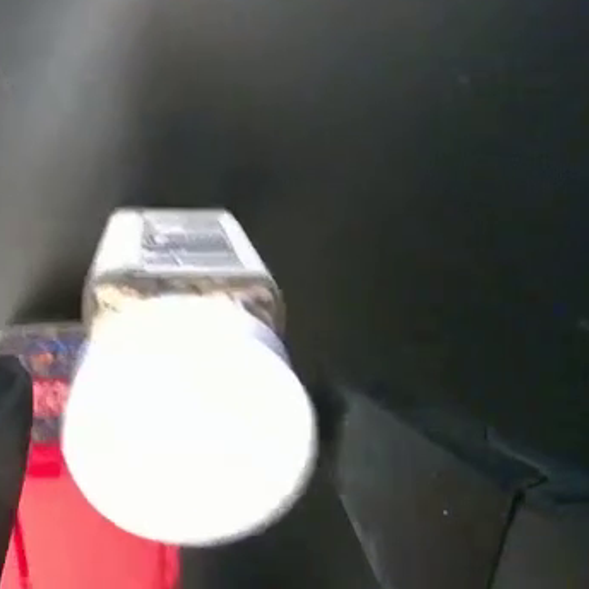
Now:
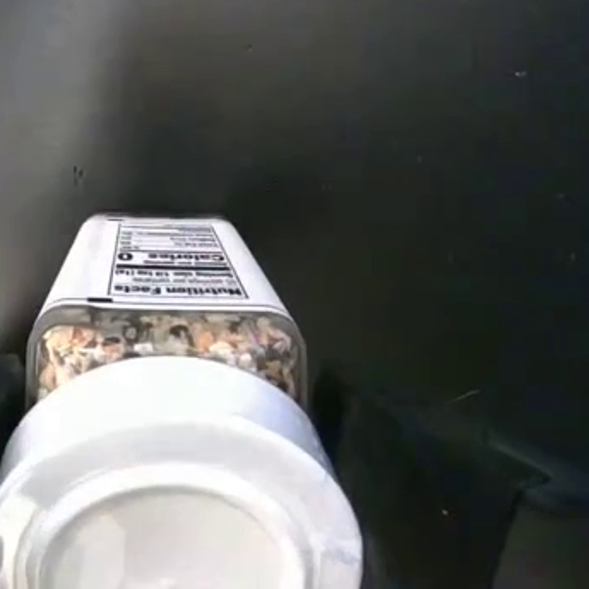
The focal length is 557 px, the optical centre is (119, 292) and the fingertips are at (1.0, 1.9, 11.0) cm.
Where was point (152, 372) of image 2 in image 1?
[177, 308]
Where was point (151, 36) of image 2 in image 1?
[169, 44]
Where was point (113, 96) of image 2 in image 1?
[131, 106]
